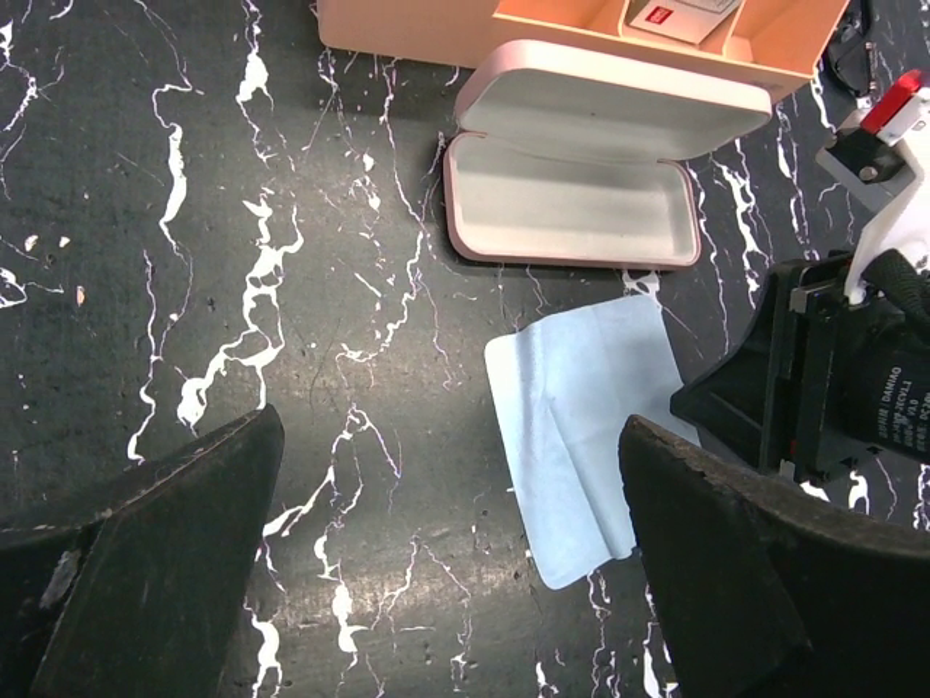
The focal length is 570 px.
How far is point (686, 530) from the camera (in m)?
0.105
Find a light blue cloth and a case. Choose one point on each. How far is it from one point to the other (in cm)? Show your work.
Light blue cloth: pixel (589, 367), depth ≈ 32.3 cm
Case: pixel (563, 173), depth ≈ 33.5 cm
Difference across the image ≈ 11.4 cm
Depth difference = 33.5 − 32.3 = 1.2 cm
Straight-line distance = √(difference across the image² + depth difference²) = √(11.4² + 1.2²) = 11.5 cm
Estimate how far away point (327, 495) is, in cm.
25.9
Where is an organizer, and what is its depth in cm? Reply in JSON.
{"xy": [770, 44], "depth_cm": 40.9}
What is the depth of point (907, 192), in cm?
20.5
